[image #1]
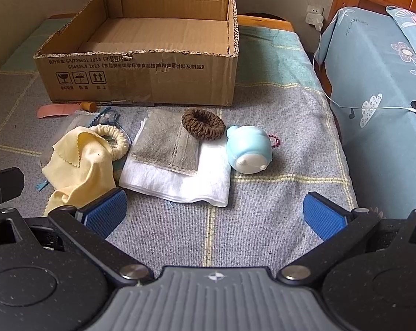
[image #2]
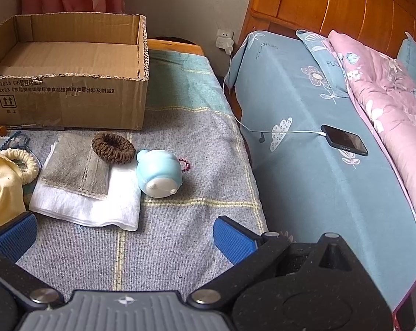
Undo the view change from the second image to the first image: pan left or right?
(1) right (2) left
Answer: 1
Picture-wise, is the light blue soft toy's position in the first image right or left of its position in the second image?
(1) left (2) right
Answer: 2
